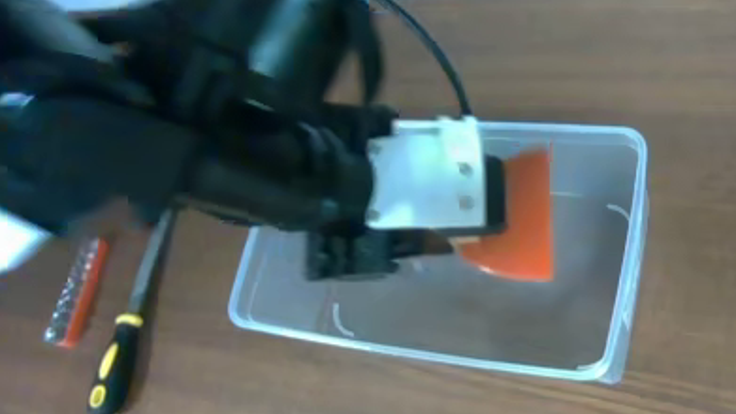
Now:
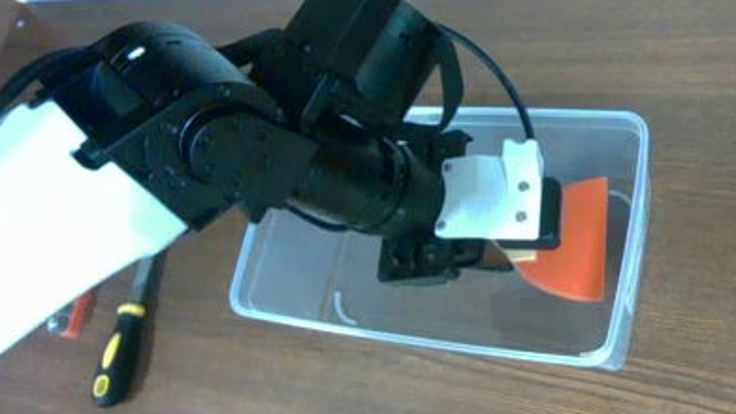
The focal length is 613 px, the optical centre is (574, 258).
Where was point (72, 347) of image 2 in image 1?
[69, 357]
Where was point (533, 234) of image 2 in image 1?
moved
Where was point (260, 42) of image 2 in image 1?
moved
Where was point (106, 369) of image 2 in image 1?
[103, 380]
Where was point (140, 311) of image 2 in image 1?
[138, 321]
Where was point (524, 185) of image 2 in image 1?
moved
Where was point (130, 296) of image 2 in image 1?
[129, 306]
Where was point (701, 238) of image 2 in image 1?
[698, 253]
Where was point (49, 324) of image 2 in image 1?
[46, 334]
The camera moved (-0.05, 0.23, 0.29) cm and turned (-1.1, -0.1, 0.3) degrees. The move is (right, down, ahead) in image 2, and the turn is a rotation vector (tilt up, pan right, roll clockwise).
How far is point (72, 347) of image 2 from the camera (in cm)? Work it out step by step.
Match in image 1: (69, 357)
Lens distortion: small
With the camera's turn undone = (69, 357) rotated by (1.1, 0.1, -0.3) degrees = (73, 347)
Disparity in x = 73 − 72 = 1 px, too small to triangulate
Estimated depth ≈ 63.8 cm
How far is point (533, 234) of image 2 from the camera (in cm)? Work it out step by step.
Match in image 1: it moved, so can't triangulate
Estimated depth ≈ 38.5 cm
